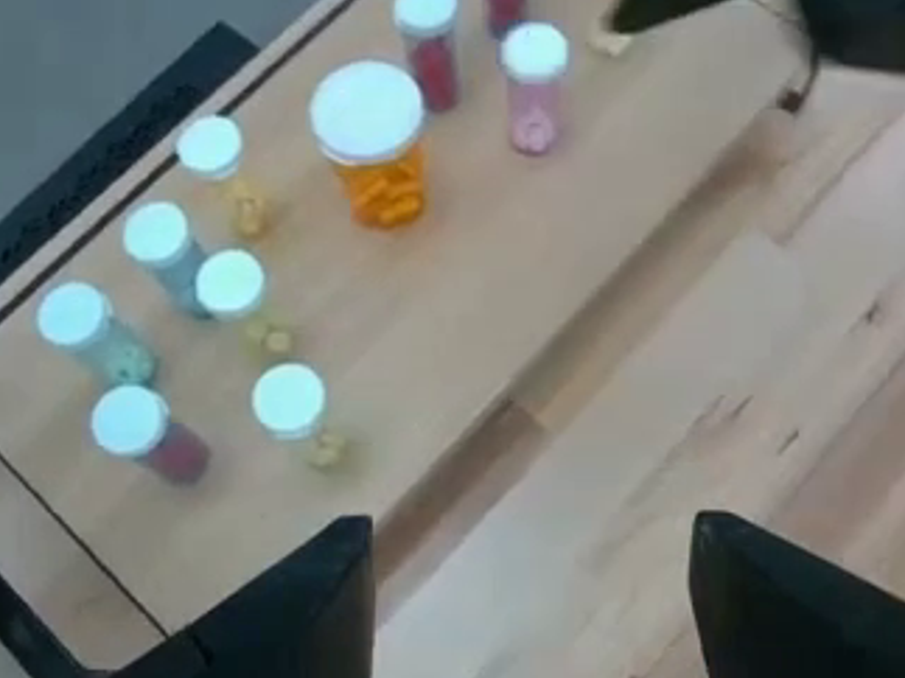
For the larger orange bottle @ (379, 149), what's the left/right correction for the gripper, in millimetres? Approximately 38 mm to the left.
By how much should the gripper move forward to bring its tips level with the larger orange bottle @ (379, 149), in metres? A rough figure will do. Looks like 0.27 m.
